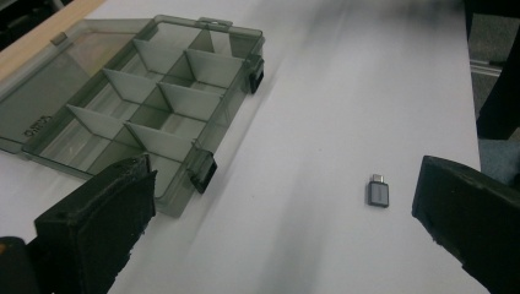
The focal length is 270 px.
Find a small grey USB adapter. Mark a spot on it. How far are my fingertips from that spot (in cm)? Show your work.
Where the fingertips would meet: at (282, 164), depth ≈ 11.4 cm
Small grey USB adapter: at (378, 186), depth ≈ 21.0 cm
Ahead = object depth − fingertip depth = 21.0 − 11.4 = 9.6 cm
Right of the fingertips ≈ 8.4 cm
Down from the fingertips ≈ 2.4 cm
Total distance = √(ahead² + right² + down²) = √(9.6² + 8.4² + 2.4²) = 13.0 cm
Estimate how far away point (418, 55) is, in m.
0.30
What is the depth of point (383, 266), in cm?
18.6
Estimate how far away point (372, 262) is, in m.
0.19
